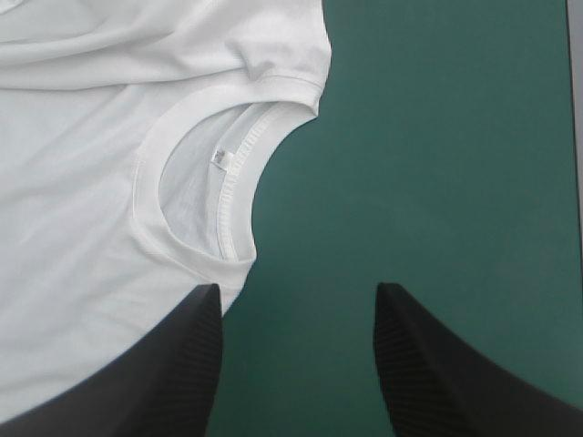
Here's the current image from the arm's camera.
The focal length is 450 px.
how much do we shift the wrist sideways to center the fingers on the T-shirt at [148, 109]
In mm, please. A rough figure will do. Reply in plain English. -> Looks like 118 mm left.
tcp to the T-shirt at [148, 109] along the approach axis, how far
In mm, please. A rough figure will do. Reply in plain English. -> 269 mm.
